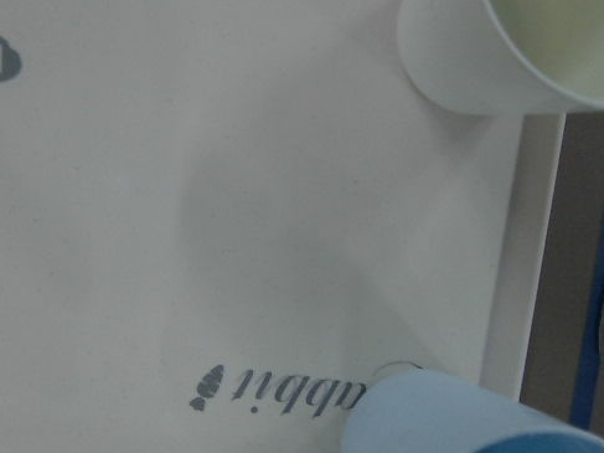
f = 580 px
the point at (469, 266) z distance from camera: 21.9 centimeters
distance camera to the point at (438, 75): 18.1 centimeters
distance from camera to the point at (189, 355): 20.4 centimeters
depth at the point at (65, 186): 19.5 centimeters
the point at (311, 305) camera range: 21.0 centimeters
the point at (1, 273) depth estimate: 19.3 centimeters
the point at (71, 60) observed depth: 19.3 centimeters
